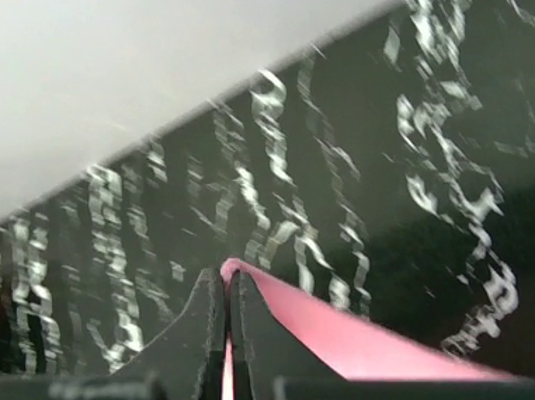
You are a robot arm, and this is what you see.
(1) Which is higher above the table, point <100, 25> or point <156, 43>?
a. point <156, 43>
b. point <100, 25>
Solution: b
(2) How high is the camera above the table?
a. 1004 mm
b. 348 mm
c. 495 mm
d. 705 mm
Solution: b
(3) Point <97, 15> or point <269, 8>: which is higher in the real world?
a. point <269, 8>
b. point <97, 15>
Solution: b
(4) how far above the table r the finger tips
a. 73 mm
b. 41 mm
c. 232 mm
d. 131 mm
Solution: c
